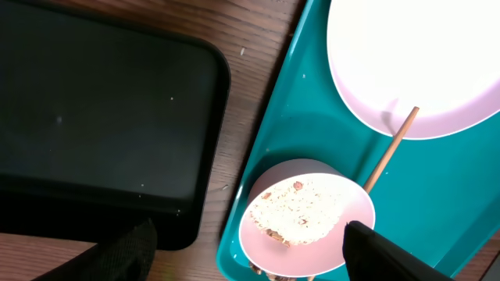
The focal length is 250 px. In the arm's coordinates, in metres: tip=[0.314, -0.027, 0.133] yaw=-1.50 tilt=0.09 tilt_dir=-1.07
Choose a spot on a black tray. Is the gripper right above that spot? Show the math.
Black tray: at (94, 117)
Going straight down, the gripper lands at: (237, 114)
Error right in the image ~ -0.119 m
Error up in the image ~ -0.001 m
Image right, in the arm's axes = (cos(yaw), sin(yaw)) = (cos(-1.50), sin(-1.50)) = (0.071, -0.997)
Image up, in the arm's axes = (-sin(yaw), cos(yaw)) = (0.997, 0.071)
Move = error right * image right + error up * image up = -0.119 * (0.071, -0.997) + (-0.001) * (0.997, 0.071) = (-0.009, 0.119) m
Goal = tip + move = (0.314, -0.027) + (-0.009, 0.119) = (0.305, 0.092) m
Length of the move = sqrt((-0.009)**2 + 0.119**2) = 0.119 m
Lined up (within 0.02 m)? 0.119 >= 0.02, so no
